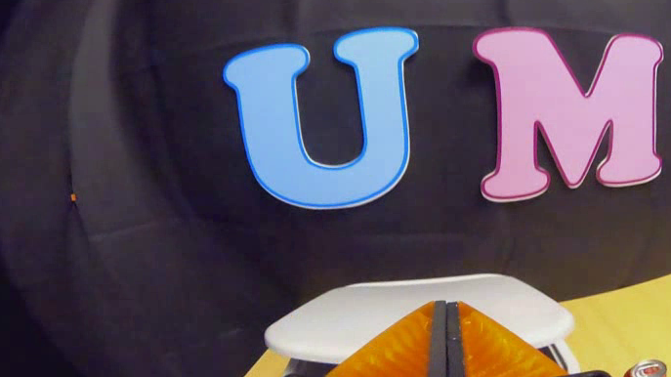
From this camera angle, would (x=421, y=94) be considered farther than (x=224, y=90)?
No

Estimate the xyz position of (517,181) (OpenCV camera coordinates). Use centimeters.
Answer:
(29.0, -1.0, 44.1)

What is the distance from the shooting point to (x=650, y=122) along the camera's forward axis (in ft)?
1.036

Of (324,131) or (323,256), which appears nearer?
(324,131)

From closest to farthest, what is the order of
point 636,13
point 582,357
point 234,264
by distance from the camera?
1. point 636,13
2. point 582,357
3. point 234,264

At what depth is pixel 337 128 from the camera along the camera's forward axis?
48.7 cm

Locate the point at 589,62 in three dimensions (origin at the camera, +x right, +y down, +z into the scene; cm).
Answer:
(38.6, -23.0, 33.3)

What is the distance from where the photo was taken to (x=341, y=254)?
57.6 cm

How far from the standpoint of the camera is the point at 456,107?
0.432 metres

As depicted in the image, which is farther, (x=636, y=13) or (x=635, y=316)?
(x=635, y=316)

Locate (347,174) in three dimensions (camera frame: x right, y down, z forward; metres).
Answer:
(0.019, -0.026, 0.506)

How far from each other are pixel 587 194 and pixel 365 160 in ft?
1.291

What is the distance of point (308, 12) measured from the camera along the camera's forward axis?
0.438m

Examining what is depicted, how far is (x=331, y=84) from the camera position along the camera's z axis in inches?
18.36

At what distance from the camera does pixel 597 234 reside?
0.429 metres

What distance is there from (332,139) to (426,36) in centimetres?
23.4

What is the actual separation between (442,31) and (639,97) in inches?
14.46

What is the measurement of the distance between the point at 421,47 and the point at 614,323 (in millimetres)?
717

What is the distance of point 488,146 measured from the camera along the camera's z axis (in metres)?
0.437

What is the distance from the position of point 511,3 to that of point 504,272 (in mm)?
560

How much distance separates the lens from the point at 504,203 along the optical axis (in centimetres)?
46.4

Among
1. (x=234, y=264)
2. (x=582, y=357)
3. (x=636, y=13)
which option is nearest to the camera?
(x=636, y=13)

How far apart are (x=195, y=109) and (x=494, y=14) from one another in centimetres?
55.9
